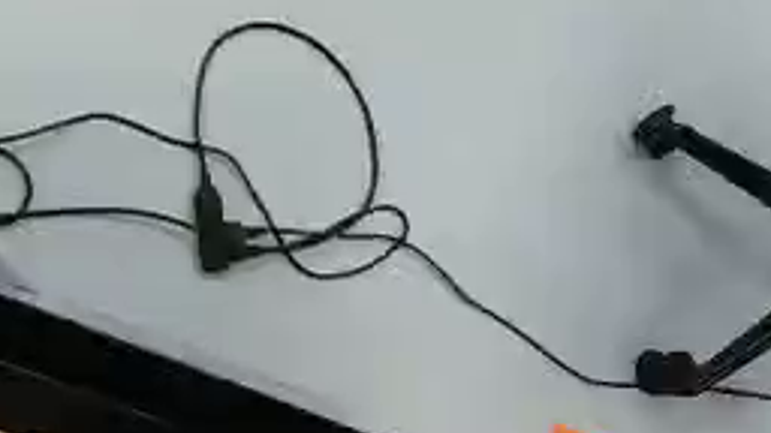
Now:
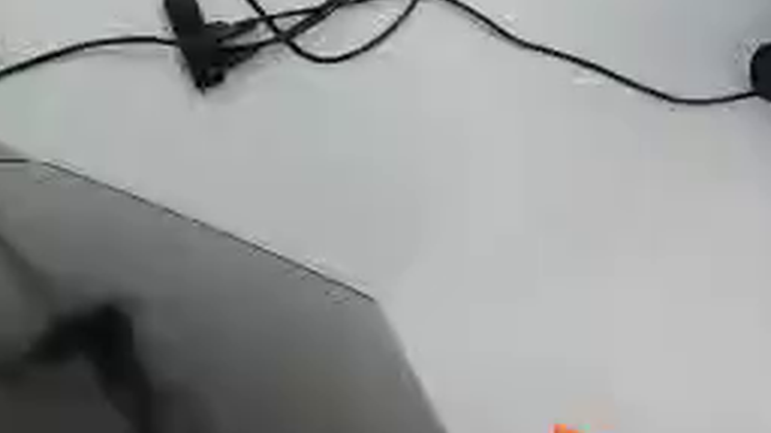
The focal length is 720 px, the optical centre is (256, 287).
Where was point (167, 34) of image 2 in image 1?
[189, 221]
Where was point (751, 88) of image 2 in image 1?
[635, 381]
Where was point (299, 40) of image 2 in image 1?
[296, 254]
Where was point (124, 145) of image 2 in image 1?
[126, 301]
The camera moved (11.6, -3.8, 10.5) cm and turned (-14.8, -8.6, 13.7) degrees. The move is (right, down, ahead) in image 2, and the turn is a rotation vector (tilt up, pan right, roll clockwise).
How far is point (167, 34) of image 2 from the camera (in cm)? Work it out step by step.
Same point in image 1: (189, 221)
Lens distortion: small
Corrected for the turn = (189, 221) rotated by (14.8, 8.6, -13.7) degrees = (259, 33)
Shift in x = 259 − 167 = 92 px
Pixels from centre = 259 − 256 = 3 px
Depth = (focal length × move right − pixels from centre × move ahead) ÷ shift = (720 × 11.6 − 3 × 10.5) ÷ 92 = (8352 − 31.5) ÷ 92 = 8320.5 ÷ 92 = 90.4 cm
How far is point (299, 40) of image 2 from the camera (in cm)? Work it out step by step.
Same point in image 1: (296, 254)
Lens distortion: small
Corrected for the turn = (296, 254) rotated by (14.8, 8.6, -13.7) degrees = (377, 37)
Shift in x = 377 − 299 = 78 px
Pixels from centre = 377 − 256 = 121 px
Depth = (focal length × move right − pixels from centre × move ahead) ÷ shift = (720 × 11.6 − 121 × 10.5) ÷ 78 = (8352 − 1270.5) ÷ 78 = 7081.5 ÷ 78 = 90.8 cm
